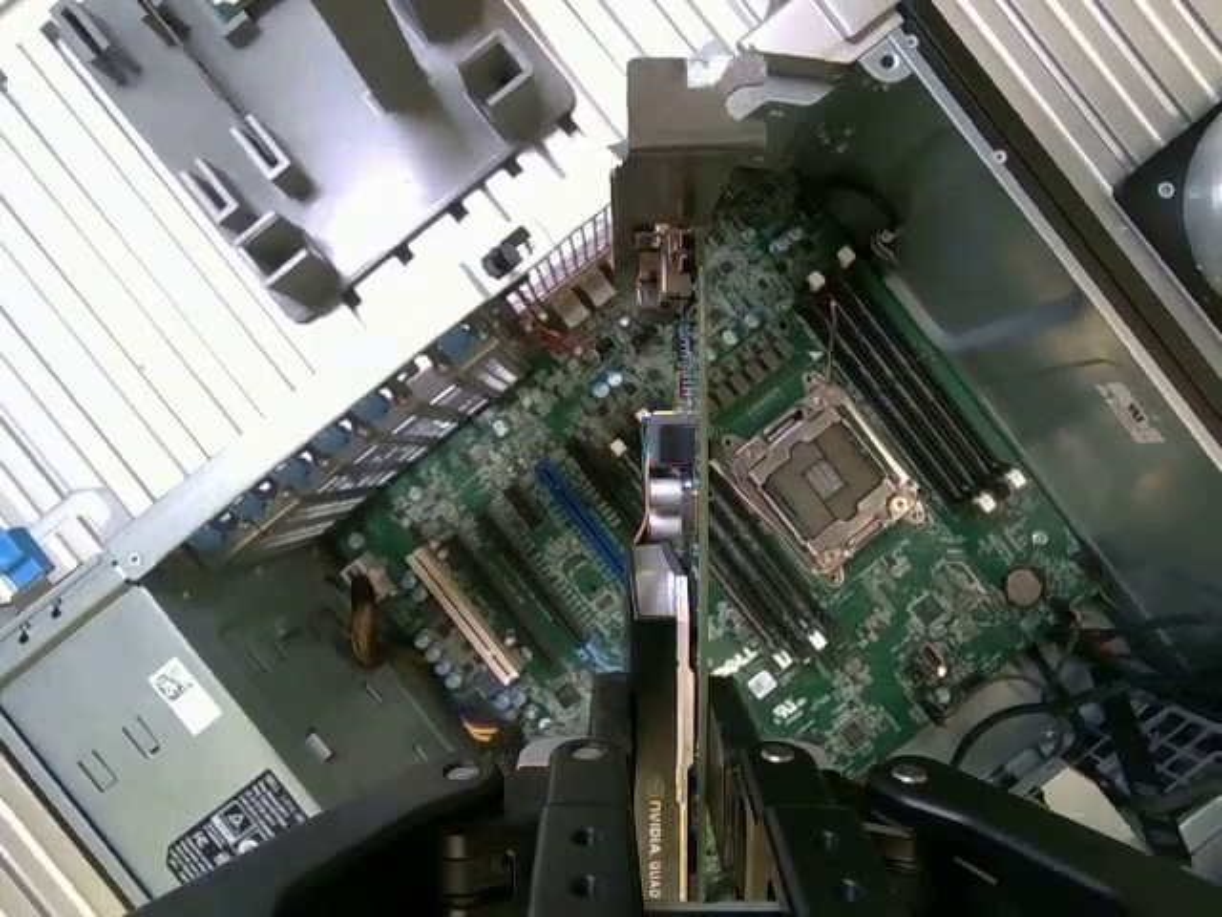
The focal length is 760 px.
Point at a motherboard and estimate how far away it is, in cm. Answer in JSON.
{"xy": [888, 554], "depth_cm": 40.9}
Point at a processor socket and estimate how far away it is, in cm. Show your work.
Location: (816, 472)
Opposite edges: (775, 420), (869, 540)
Size in the image = √((869 - 775)² + (540 - 420)²) = 152 px
Actual size ≈ 8.2 cm
Distance from the camera = focal length · actual size / size in the image = 760 · 8.2 / 152 = 41.0 cm
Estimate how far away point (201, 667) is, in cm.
26.5
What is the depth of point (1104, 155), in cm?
43.0
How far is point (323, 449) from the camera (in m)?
0.29
